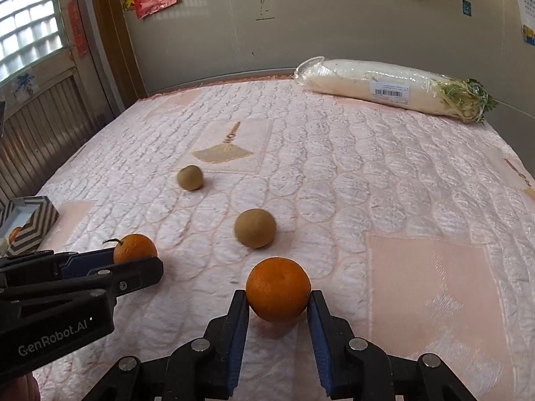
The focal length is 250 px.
If this photo is mirrored horizontally, which side of the tan round fruit near (x=254, y=227) will the plastic-wrapped white radish near (x=376, y=82) be on, right or left?
left
Lowering the maximum range of a depth filter until one of the plastic-wrapped white radish near (x=376, y=82) or the tan round fruit near (x=254, y=227) is dropped, which goes first?
the plastic-wrapped white radish
Someone behind the camera has a finger on the plastic-wrapped white radish near (x=376, y=82). Should I tell them to slide it right or left to reach the tan round fruit near (x=254, y=227)?
left
